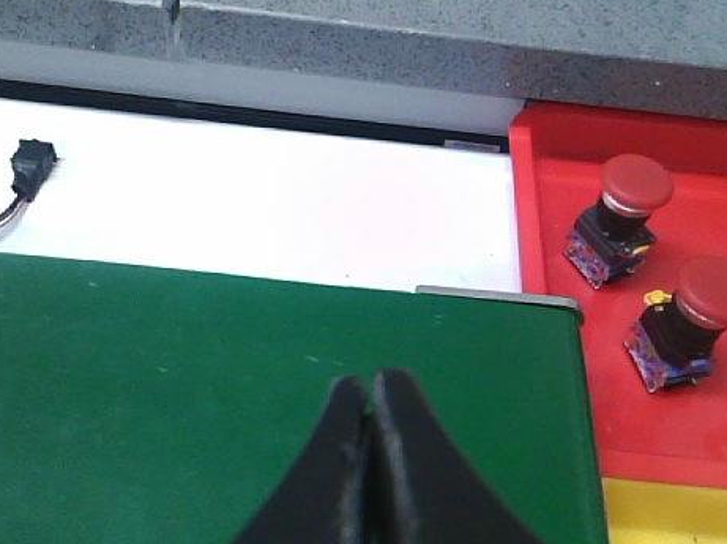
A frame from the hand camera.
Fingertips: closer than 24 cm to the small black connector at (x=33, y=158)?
No.
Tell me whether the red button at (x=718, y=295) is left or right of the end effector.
Right.
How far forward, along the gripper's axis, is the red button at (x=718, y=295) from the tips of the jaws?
~225 mm.
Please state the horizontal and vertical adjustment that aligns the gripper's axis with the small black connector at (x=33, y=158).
Left by 204 mm / down by 58 mm.
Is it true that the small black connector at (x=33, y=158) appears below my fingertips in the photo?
No.
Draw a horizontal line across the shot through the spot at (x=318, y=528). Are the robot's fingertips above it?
Yes.
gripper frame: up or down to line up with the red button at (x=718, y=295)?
Down.
